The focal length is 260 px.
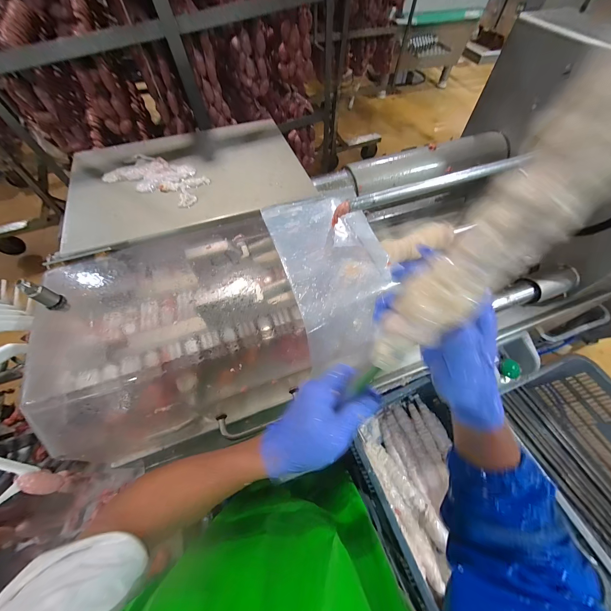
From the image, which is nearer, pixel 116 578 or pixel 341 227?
pixel 116 578

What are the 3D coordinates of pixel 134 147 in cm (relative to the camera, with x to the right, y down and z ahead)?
(-41.4, -38.2, 63.0)

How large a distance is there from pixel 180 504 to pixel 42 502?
0.621m

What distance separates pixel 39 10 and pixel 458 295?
4.299 feet

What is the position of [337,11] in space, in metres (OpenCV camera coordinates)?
(0.209, -1.906, 1.686)

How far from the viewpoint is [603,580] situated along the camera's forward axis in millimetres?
542

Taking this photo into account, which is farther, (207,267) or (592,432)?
(592,432)

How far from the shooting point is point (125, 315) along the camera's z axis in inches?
17.10

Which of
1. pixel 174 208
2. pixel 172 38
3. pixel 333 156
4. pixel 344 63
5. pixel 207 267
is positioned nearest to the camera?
pixel 207 267

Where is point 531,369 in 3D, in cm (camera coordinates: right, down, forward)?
(59.1, 16.7, 67.8)

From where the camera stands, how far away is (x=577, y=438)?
2.827 ft

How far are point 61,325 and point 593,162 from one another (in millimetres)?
554

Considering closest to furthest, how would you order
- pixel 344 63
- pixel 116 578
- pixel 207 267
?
pixel 116 578, pixel 207 267, pixel 344 63

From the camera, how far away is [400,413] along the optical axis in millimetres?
900

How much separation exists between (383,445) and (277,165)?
89.5cm

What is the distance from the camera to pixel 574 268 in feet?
2.012

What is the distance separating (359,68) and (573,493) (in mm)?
2892

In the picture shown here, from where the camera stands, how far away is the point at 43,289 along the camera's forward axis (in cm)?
33.1

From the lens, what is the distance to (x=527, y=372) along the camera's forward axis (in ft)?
2.267

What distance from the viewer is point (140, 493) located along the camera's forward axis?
0.288 m

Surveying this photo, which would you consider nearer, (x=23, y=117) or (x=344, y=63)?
(x=23, y=117)

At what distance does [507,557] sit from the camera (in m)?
0.252

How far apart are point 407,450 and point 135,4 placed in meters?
1.549
